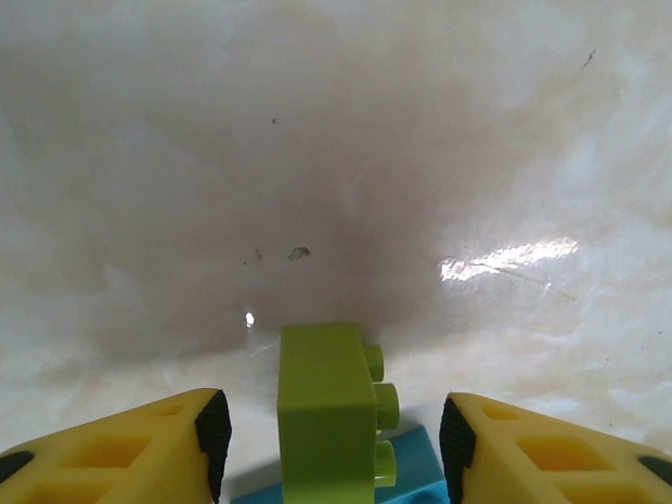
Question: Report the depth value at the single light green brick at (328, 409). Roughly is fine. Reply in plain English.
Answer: Measured from the camera, the single light green brick at (328, 409) is 3 inches away.

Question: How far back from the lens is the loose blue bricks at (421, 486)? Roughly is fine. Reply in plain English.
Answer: The camera depth at the loose blue bricks at (421, 486) is 4 inches.

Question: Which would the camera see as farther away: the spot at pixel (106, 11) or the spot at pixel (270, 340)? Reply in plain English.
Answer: Of the spot at pixel (106, 11) and the spot at pixel (270, 340), the one sitting further away is the spot at pixel (270, 340).

